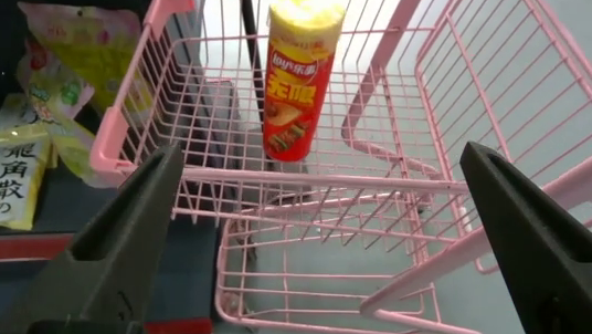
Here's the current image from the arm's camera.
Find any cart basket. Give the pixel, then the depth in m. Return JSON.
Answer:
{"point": [160, 79], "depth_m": 0.502}
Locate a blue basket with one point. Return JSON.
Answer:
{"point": null}
